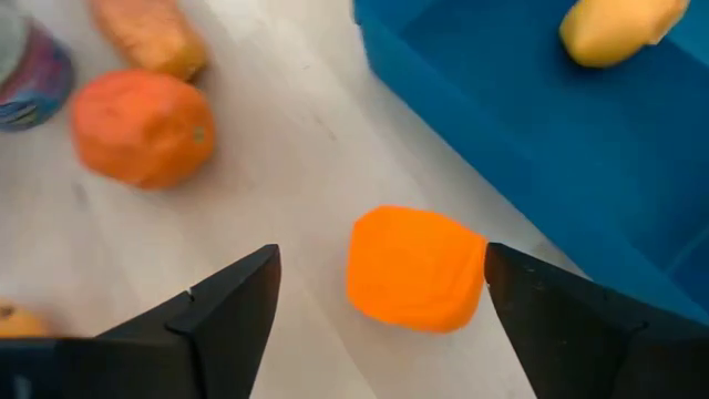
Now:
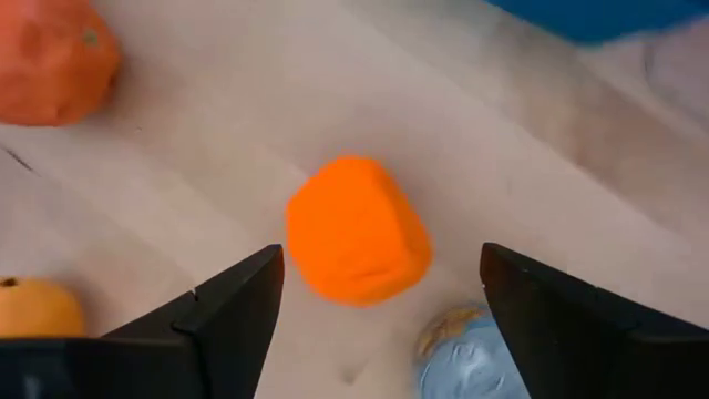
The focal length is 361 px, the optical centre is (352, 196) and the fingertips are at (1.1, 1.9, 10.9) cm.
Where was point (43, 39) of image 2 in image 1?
[164, 128]
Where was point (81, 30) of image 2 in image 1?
[195, 129]
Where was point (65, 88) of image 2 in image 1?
[159, 166]
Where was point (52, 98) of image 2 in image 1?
[146, 170]
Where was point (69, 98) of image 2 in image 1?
[158, 174]
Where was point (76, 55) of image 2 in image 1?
[182, 146]
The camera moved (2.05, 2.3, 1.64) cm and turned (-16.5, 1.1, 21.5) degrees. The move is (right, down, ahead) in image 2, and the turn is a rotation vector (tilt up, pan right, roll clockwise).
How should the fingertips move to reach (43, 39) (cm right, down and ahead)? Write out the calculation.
In image 1: (164, 128)
Lens distortion: small
With the camera's turn undone = (164, 128) rotated by (16.5, -1.1, -21.5) degrees = (108, 98)
Parallax in x = 108 − 43 = 65 px
Pixels from centre = 108 − 352 = -244 px
Depth = (focal length × move right − pixels from centre × move ahead) / parallax = (361 × 2.05 − (-244) × 1.64) / 65 = (740.05 − (-400.16)) / 65 = 1140.21 / 65 = 17.5 cm
Right of the camera ≈ -15.1 cm
Down from the camera ≈ -7.7 cm
Offset = (right, down, depth) − fingertips = (-15.1, -7.7, 17.5) − (1.1, 1.9, 10.9) = (-16.2, -9.6, 6.6) cm
Between the fingers? no
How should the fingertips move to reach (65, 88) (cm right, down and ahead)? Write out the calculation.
In image 1: (159, 166)
Lens distortion: small
With the camera's turn undone = (159, 166) rotated by (16.5, -1.1, -21.5) degrees = (125, 138)
Parallax in x = 125 − 65 = 60 px
Pixels from centre = 125 − 352 = -227 px
Depth = (focal length × move right − pixels from centre × move ahead) / parallax = (361 × 2.05 − (-227) × 1.64) / 60 = (740.05 − (-372.28)) / 60 = 1112.33 / 60 = 18.5 cm
Right of the camera ≈ -14.9 cm
Down from the camera ≈ -5.6 cm
Offset = (right, down, depth) − fingertips = (-14.9, -5.6, 18.5) − (1.1, 1.9, 10.9) = (-16.0, -7.5, 7.6) cm
Between the fingers? no
